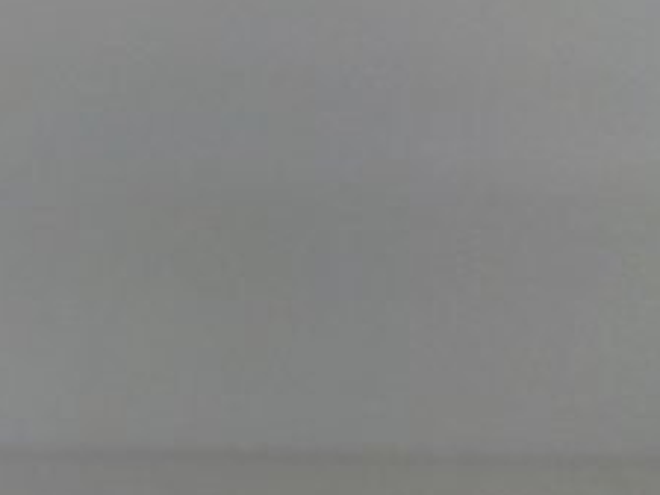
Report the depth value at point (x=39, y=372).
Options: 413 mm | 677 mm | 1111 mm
677 mm

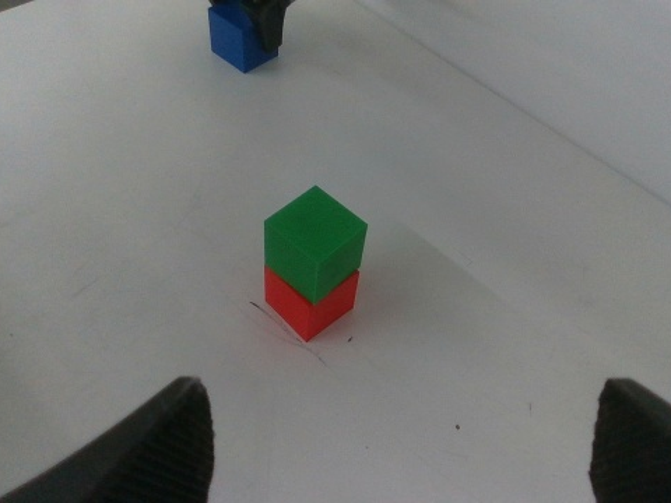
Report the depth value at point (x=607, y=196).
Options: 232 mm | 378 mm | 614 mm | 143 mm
614 mm

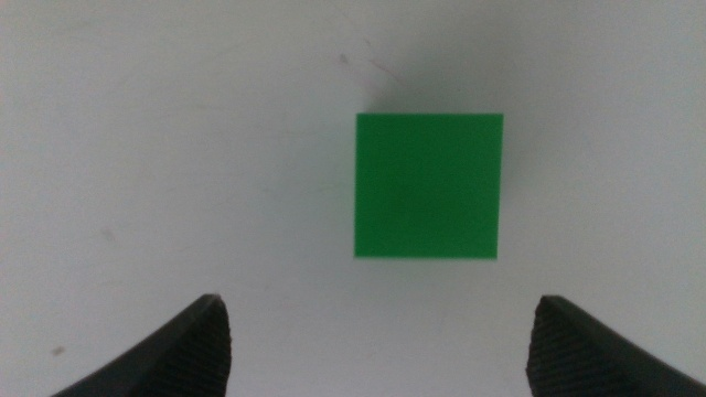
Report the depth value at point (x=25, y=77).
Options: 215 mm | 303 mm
215 mm

